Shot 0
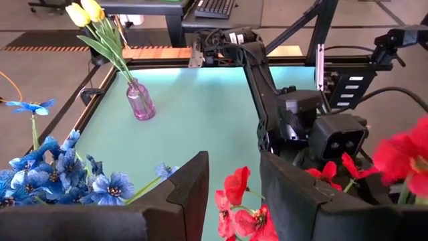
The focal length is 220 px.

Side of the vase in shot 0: left.
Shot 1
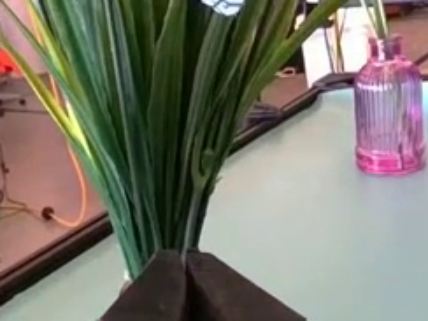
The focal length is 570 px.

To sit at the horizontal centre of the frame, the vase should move left.
